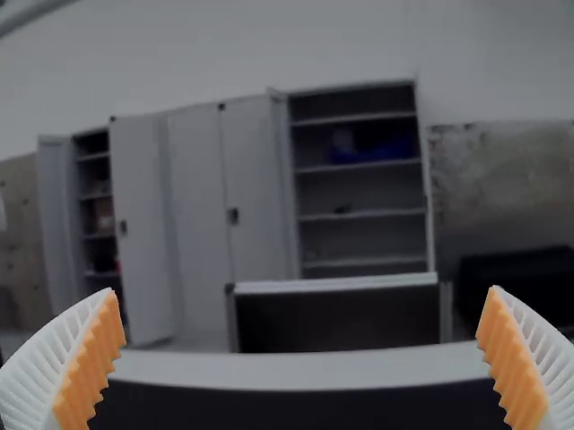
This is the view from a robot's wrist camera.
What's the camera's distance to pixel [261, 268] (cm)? Maybe 363.2 cm.
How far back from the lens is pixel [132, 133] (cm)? Its depth is about 354.3 cm.
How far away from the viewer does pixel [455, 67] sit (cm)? 347.0 cm.
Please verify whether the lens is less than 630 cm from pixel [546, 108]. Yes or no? Yes
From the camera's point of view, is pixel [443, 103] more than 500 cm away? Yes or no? No
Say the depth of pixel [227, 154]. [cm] The depth is 362.4 cm.
